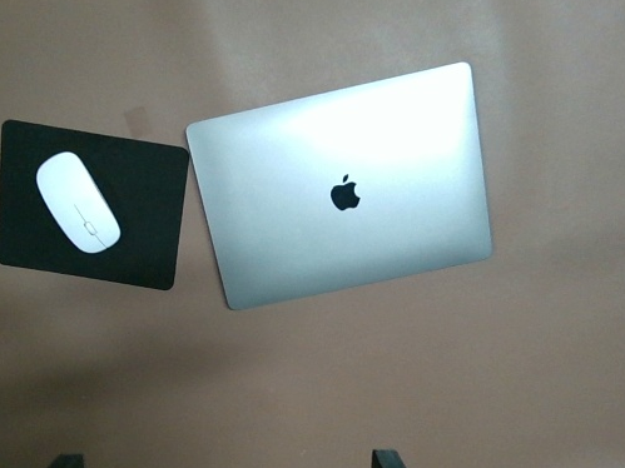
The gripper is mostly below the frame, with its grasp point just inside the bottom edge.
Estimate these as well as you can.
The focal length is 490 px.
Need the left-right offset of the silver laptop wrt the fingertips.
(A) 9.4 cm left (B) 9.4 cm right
B
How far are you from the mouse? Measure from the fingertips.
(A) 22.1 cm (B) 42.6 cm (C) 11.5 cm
B
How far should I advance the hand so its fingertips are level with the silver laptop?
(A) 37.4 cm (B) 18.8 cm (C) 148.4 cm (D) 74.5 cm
A
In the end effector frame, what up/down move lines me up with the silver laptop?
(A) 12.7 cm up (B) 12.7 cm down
A
